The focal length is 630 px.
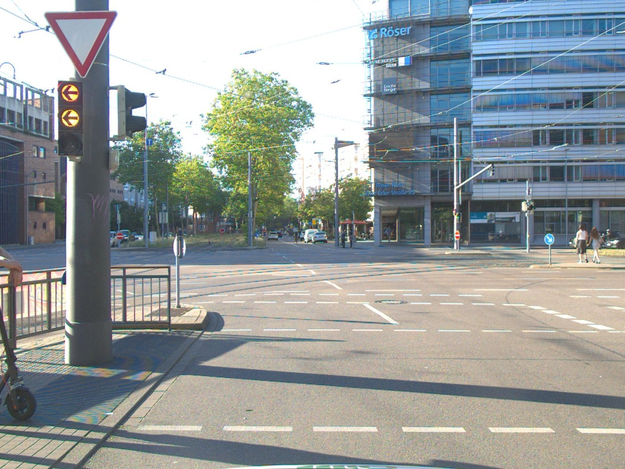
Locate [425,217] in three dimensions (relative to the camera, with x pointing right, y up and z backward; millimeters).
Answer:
(11332, 1631, -62864)

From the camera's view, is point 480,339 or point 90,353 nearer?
point 90,353

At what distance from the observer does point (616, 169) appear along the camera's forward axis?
58870 mm

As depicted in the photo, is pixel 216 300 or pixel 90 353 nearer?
pixel 90 353

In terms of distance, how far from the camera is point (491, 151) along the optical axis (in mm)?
60170

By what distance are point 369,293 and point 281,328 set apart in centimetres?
612

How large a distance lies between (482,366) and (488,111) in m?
56.5

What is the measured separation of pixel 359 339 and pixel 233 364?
236 centimetres

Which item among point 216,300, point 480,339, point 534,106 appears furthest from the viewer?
point 534,106

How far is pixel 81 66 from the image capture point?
7.25 meters

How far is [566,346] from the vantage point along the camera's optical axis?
868 centimetres

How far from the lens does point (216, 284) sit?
19291mm

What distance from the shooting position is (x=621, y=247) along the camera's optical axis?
4285cm

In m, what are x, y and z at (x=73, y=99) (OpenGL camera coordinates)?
(-2.70, 1.45, -7.13)

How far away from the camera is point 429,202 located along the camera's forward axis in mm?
62842

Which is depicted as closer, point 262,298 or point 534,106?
point 262,298

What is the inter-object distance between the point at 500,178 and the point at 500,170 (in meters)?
0.77

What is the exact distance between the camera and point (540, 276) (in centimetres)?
2114

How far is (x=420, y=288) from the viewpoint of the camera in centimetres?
1746

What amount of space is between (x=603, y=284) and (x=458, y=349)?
39.8 ft

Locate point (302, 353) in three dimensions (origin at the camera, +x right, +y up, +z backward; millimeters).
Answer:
(-128, -1467, -8166)

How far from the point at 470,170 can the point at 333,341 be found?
54.4 meters

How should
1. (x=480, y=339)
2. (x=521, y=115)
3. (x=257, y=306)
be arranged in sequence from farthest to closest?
(x=521, y=115)
(x=257, y=306)
(x=480, y=339)
